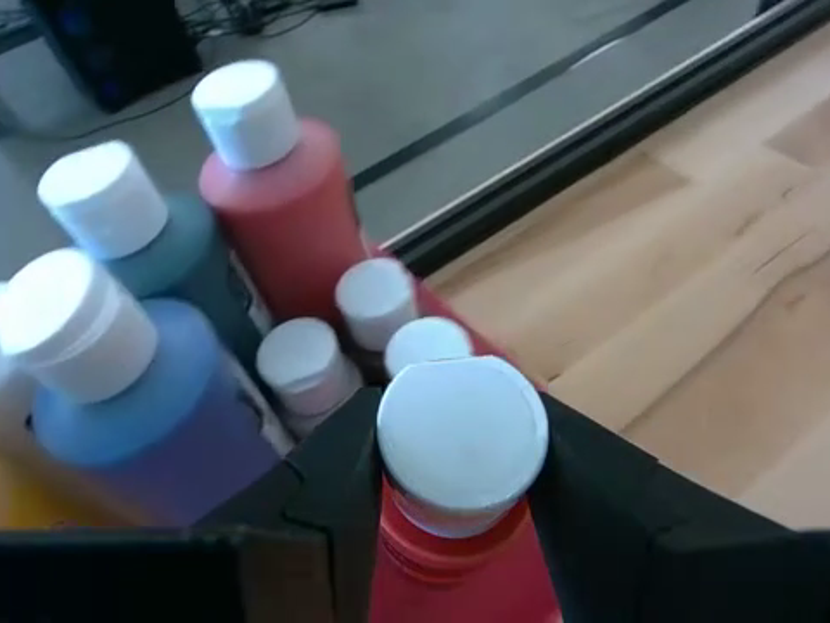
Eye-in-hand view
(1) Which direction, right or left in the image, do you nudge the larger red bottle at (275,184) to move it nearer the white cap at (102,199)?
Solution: left
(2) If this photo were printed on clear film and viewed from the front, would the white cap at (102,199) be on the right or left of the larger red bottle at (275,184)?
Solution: left
